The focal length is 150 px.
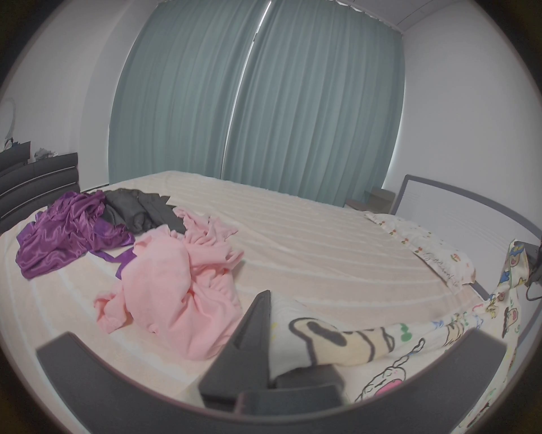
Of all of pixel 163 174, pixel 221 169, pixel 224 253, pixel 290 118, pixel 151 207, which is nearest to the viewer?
pixel 224 253

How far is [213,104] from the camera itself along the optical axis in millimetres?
1078

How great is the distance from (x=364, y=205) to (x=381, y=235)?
2.748 feet

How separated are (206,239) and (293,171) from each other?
1.208 m

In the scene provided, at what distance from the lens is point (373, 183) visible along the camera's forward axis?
1356mm

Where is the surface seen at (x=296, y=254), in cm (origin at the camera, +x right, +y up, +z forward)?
(6.8, -9.6, 36.7)

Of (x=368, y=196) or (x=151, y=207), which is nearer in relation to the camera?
(x=151, y=207)

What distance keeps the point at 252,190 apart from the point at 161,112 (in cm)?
138.0

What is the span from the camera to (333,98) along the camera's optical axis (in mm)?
1042

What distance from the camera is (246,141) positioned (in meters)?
1.214

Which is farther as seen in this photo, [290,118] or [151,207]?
[290,118]

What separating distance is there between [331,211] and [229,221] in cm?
66.8

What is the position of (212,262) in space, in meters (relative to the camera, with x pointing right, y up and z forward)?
(-0.083, -0.065, 0.197)

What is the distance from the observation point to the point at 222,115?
1.123 meters

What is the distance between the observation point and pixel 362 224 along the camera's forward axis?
749mm

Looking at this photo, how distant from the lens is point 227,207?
56.3cm

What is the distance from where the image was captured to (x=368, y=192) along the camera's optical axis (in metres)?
1.369

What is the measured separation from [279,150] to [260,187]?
38.1 cm

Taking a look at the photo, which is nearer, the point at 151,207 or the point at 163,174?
the point at 151,207

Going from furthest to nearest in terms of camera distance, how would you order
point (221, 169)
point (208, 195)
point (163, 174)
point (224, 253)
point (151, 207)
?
point (221, 169)
point (163, 174)
point (208, 195)
point (151, 207)
point (224, 253)

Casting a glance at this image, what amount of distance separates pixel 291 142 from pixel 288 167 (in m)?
0.227

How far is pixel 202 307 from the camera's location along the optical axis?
0.132m

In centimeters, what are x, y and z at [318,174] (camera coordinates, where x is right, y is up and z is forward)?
(46.0, 40.5, 131.5)
